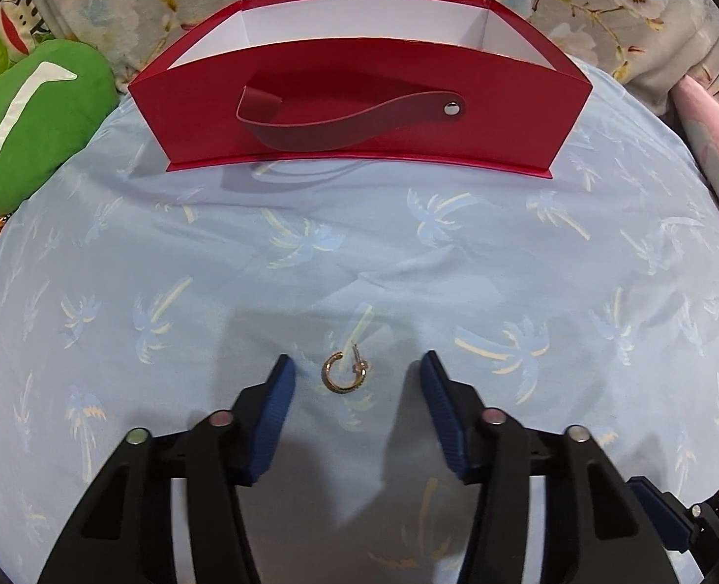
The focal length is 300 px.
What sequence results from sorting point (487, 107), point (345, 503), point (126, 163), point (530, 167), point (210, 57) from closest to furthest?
point (345, 503) → point (210, 57) → point (487, 107) → point (530, 167) → point (126, 163)

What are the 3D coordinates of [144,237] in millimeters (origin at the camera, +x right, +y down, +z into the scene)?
(-146, -36, 167)

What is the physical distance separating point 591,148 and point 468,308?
277 millimetres

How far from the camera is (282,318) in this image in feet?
0.456

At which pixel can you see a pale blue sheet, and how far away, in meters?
(454, 267), 0.154 meters

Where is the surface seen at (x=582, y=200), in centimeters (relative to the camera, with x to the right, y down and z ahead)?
(17.9, -7.1, 18.6)

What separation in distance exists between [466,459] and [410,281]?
3.77 inches

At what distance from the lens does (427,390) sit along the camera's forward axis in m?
0.110

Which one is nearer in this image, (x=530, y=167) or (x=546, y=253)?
(x=546, y=253)

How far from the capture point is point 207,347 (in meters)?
0.131

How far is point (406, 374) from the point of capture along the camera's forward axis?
0.126 meters

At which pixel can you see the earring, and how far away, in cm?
[344,375], 12.5 cm

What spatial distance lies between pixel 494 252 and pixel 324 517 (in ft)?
0.512

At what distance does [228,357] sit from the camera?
0.129 metres

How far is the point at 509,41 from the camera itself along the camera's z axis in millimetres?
211

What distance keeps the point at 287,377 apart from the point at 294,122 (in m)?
0.161

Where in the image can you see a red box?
(361,104)

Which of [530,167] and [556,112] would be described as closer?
[556,112]

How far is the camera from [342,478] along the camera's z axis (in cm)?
10.4

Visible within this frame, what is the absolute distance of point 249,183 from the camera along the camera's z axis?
19.1cm
